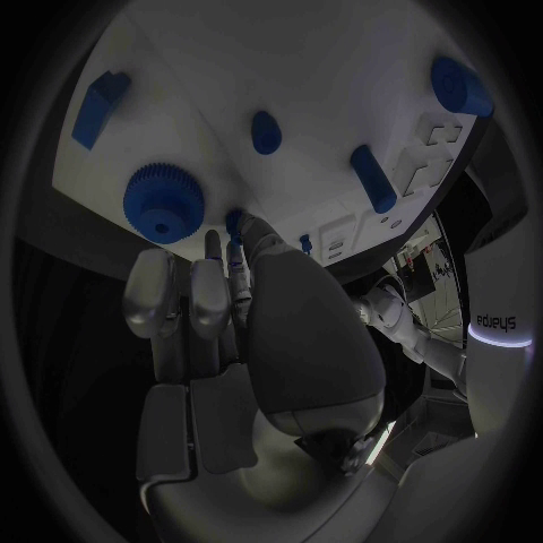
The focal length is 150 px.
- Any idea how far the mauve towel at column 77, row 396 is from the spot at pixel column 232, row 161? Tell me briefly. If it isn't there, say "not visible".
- not visible
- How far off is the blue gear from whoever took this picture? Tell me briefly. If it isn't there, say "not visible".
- The camera is 7.9 cm from the blue gear.
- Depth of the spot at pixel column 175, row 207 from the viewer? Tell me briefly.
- Somewhere near 8.6 cm.
